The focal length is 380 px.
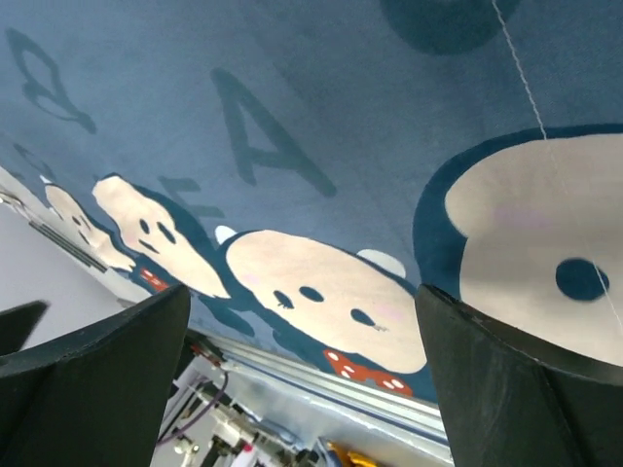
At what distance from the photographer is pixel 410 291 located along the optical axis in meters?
0.18

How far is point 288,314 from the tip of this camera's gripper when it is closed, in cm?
15.1

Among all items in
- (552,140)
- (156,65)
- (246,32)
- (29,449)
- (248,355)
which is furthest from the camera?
(248,355)

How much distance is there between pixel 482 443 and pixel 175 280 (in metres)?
0.37

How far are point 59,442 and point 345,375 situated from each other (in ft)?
0.94

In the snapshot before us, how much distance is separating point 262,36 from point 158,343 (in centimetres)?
9.9

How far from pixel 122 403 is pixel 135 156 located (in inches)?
6.71

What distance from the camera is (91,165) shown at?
281 mm

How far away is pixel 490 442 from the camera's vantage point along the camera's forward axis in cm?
9.0

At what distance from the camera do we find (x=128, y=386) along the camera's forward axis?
0.10 meters

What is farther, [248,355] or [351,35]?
[248,355]

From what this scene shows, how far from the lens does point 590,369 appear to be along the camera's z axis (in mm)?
70

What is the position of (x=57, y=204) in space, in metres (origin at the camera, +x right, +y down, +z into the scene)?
(-0.296, -0.037, 0.441)

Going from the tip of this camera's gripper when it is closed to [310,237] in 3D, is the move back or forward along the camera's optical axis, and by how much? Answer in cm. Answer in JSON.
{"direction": "forward", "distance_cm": 4.0}

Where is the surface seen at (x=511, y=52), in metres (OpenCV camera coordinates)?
(0.044, -0.040, 0.083)

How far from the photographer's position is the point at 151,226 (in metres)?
0.31

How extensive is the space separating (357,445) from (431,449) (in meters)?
0.22

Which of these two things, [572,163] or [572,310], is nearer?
[572,163]

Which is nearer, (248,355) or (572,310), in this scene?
(572,310)

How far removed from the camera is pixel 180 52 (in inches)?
5.50

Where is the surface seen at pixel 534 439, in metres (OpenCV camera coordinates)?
(0.043, 0.039, 0.072)

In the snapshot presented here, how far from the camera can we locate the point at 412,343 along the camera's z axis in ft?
0.71

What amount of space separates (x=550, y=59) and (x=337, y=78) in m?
0.06

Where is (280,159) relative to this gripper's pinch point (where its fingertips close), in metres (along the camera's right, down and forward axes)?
(-0.009, -0.052, 0.007)

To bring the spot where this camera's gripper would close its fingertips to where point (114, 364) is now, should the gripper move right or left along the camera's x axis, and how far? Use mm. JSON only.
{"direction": "left", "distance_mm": 44}

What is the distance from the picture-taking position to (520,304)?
0.465 ft

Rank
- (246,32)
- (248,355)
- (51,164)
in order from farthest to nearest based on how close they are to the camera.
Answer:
1. (248,355)
2. (51,164)
3. (246,32)
